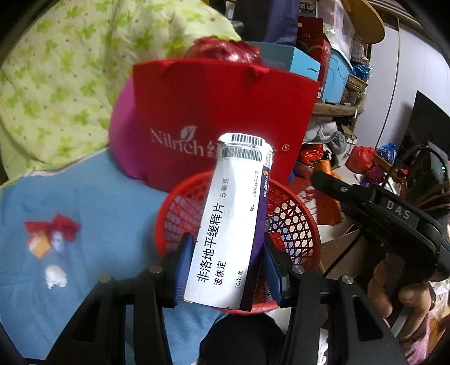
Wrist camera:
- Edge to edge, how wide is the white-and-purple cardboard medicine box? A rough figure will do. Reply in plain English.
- From the image, the width of the white-and-purple cardboard medicine box is estimated at 40 mm.
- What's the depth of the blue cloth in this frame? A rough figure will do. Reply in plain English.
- The range from the camera to the blue cloth is 339 mm.
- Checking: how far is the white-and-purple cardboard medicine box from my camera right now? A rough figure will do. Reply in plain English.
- From the viewpoint of this photo, the white-and-purple cardboard medicine box is 104 mm away.
